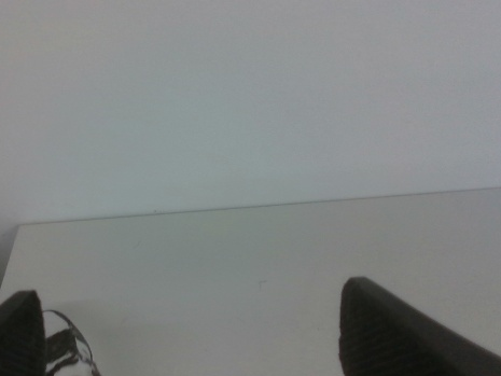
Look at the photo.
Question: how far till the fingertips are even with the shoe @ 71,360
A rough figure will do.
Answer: 22 cm

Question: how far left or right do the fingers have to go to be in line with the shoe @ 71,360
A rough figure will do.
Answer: 9 cm left

